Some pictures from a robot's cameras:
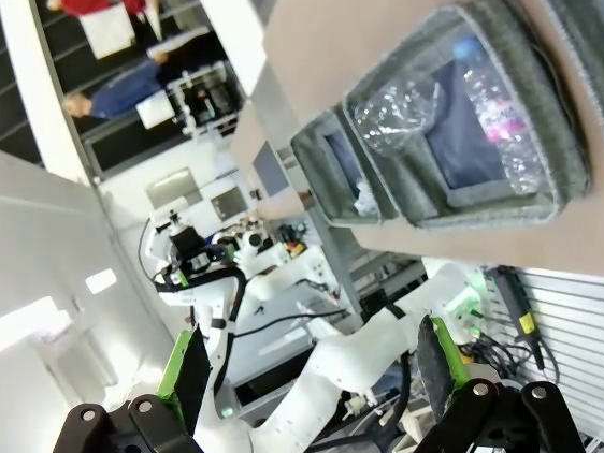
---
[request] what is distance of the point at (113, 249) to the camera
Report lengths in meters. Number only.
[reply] 5.203
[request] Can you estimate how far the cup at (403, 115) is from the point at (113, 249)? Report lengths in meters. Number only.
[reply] 5.479
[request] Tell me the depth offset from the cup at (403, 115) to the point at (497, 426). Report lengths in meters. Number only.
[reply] -0.457
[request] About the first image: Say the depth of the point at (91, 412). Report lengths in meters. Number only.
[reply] 0.088
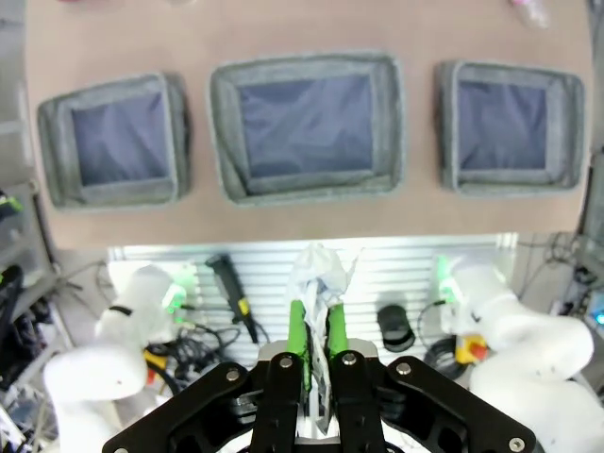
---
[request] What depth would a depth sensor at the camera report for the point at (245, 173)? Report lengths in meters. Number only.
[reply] 0.579
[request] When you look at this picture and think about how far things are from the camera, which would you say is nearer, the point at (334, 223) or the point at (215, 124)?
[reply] point at (215, 124)
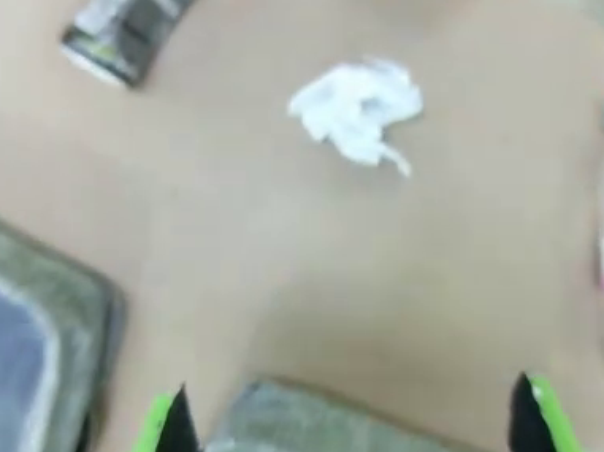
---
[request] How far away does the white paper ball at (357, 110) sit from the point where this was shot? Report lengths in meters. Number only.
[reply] 0.299
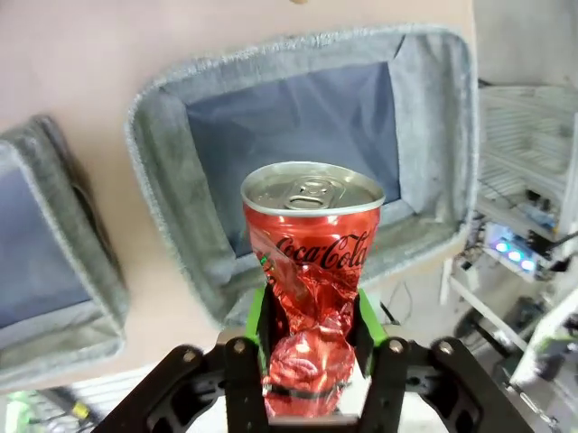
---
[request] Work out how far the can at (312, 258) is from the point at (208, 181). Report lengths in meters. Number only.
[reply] 0.195
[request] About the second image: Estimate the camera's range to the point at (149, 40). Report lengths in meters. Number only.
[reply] 0.504
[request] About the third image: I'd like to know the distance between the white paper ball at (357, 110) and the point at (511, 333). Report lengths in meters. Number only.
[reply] 0.157
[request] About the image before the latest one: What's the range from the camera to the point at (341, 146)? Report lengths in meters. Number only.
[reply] 0.315
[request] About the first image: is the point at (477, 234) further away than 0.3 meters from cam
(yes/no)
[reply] Yes.
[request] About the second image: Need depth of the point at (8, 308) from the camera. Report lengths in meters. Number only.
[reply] 1.245
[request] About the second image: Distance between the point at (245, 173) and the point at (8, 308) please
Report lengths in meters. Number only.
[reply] 1.589
